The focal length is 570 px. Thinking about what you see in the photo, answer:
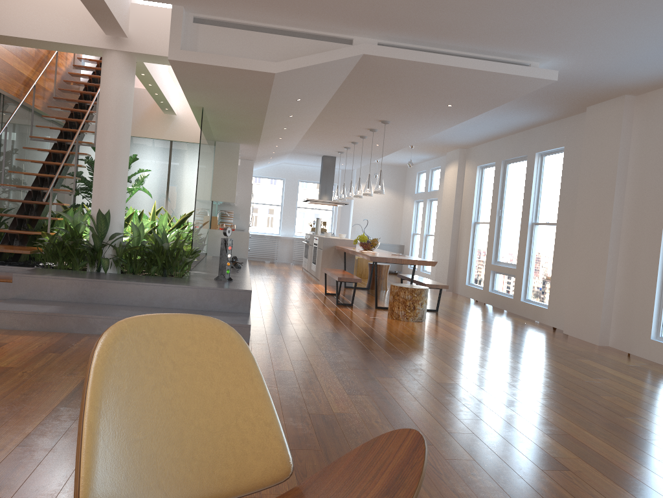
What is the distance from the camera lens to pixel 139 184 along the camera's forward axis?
9217 mm

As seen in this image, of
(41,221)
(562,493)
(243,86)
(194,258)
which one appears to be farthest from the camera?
(41,221)

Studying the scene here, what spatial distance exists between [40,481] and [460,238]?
9374 mm

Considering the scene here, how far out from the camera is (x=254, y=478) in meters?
1.53

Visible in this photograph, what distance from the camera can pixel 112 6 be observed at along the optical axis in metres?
5.00

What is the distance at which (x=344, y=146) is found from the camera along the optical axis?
416 inches

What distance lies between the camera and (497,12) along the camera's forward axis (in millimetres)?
4237

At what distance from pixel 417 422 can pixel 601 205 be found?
14.2 ft

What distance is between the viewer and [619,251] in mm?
6202

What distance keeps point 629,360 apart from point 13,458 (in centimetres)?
525

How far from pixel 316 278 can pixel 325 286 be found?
1.99m

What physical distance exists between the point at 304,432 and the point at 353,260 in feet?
24.2

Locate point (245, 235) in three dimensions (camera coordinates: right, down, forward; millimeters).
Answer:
(-1450, -223, 9631)

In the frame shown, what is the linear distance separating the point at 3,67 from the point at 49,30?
152 centimetres

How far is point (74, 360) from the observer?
12.4 ft

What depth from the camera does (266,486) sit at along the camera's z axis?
153cm

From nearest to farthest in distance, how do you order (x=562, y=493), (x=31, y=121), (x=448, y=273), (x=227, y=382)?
(x=227, y=382) < (x=562, y=493) < (x=31, y=121) < (x=448, y=273)

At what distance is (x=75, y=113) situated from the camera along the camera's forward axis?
8.11 meters

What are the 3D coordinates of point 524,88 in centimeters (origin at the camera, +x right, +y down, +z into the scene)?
(187, -155, 557)

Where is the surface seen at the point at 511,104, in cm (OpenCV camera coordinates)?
(220, -176, 702)

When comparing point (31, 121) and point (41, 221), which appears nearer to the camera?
point (41, 221)

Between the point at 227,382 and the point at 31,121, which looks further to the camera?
the point at 31,121

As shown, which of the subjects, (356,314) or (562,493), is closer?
(562,493)
